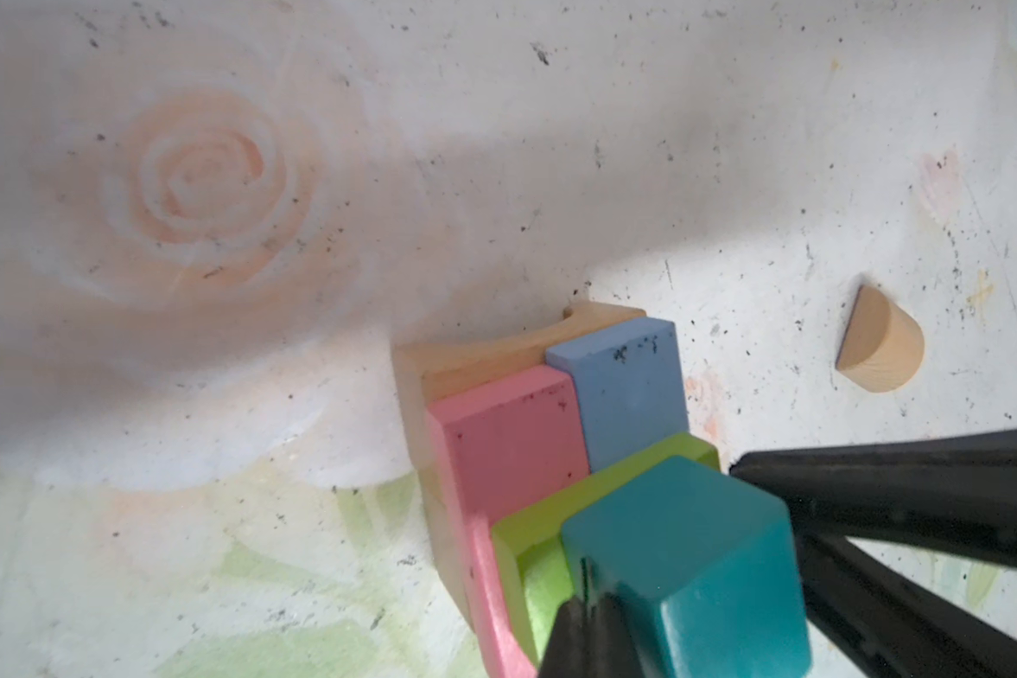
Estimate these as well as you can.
Operator: If the half-round tan block at (x=880, y=356) started tipping sideways toward the teal cube at (x=678, y=544), which side of the half-round tan block at (x=880, y=356), left or right as the camera sees it, would need a brace?
Robot: left
Operator: After a 180-degree roll of the camera about its lens axis, is the pink brick at (x=505, y=432) pictured to the left or right of the half-round tan block at (x=880, y=356)?
Robot: right
Operator: Which direction, left or right as seen in the image, should the teal cube at (x=678, y=544) be nudged to get it farther from the pink brick at (x=505, y=432)?
Robot: right
